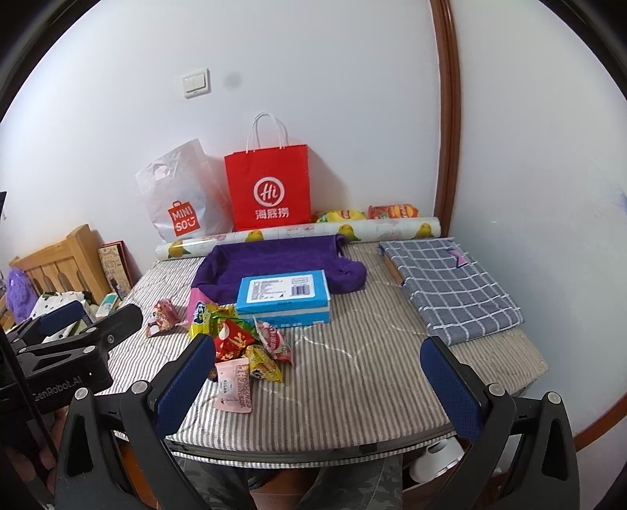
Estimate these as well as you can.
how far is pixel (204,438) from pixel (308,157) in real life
They're about 738 mm apart.
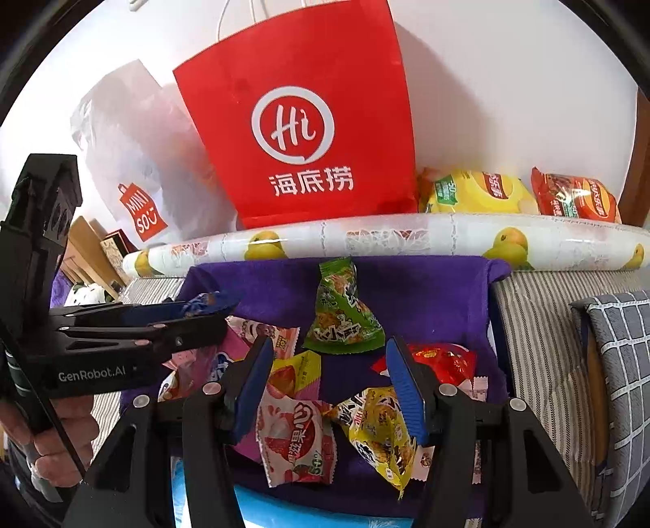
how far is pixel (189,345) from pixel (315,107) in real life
They're about 213 mm apart.
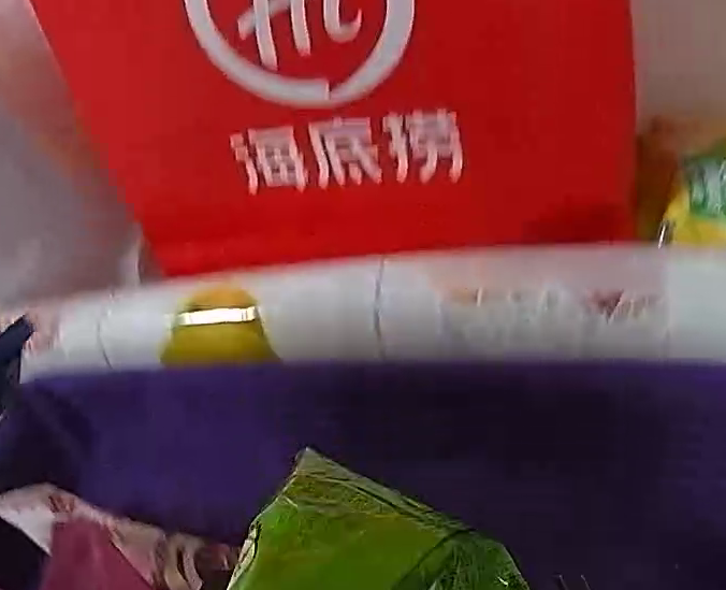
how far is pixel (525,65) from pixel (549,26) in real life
They're about 17 mm apart.
